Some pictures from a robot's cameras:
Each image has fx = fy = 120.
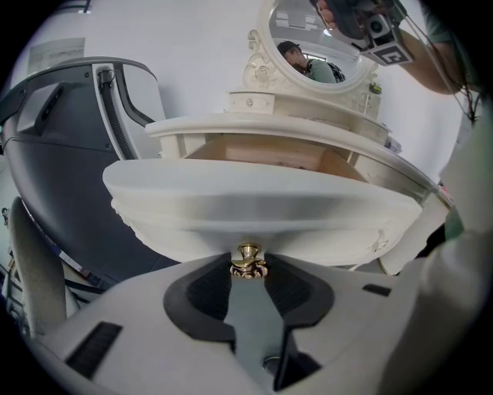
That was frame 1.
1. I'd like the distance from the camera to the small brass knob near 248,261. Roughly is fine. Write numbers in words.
Nine centimetres.
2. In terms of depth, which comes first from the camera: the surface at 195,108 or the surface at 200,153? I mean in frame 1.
The surface at 200,153.
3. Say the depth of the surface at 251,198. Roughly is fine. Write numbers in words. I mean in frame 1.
Seven centimetres.
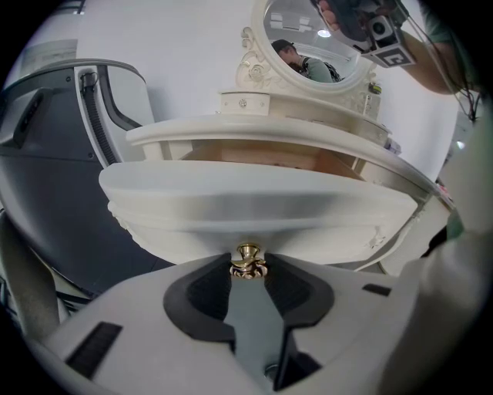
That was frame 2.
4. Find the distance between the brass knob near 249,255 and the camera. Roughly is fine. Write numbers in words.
Nine centimetres.
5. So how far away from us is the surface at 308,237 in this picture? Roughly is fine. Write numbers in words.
Nine centimetres.
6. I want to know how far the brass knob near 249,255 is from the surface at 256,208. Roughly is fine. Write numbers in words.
Four centimetres.
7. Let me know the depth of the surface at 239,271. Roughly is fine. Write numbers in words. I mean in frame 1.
Nine centimetres.
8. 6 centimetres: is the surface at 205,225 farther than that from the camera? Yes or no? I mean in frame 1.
Yes.
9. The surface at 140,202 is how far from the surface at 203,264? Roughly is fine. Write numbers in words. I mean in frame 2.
Seven centimetres.
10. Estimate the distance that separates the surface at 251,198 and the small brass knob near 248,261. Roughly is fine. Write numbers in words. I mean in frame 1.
Five centimetres.
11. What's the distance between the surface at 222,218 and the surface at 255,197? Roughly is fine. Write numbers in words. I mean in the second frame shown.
Three centimetres.
